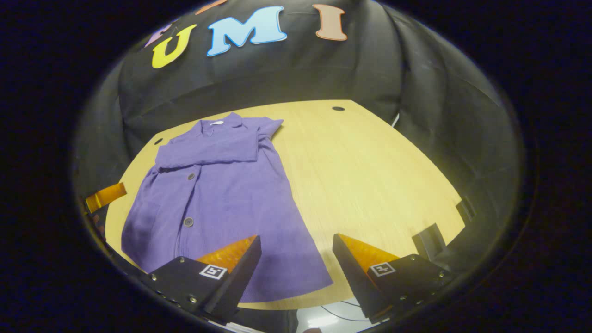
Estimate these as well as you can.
In the real scene, the wooden table at (x=370, y=171) and the purple buttoned garment at (x=217, y=193) are separated by 30cm, point to point.
Between the purple buttoned garment at (x=217, y=193) and the wooden table at (x=370, y=171), the object deeper in the scene is the wooden table.
The depth offset of pixel (x=325, y=96) relative to pixel (x=288, y=206) is 41cm.
The picture puts pixel (x=254, y=183) at a depth of 26cm.
The depth of pixel (x=175, y=129) is 58cm.
Between pixel (x=254, y=218) and pixel (x=316, y=78), the one closer to the camera is pixel (x=254, y=218).
